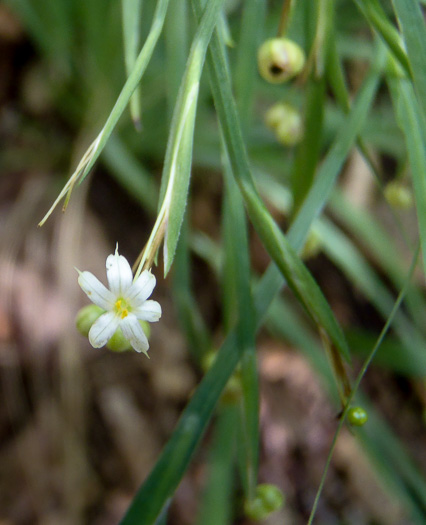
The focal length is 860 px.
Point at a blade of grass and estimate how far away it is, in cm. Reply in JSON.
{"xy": [244, 321], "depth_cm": 9.7}
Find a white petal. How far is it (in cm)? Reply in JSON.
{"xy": [118, 274], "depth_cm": 8.0}
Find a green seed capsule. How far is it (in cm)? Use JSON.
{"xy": [280, 60], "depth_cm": 9.7}
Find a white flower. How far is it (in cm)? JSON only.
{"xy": [121, 303], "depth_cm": 8.2}
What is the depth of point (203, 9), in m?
0.087
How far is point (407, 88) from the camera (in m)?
0.097
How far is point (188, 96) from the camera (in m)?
0.083
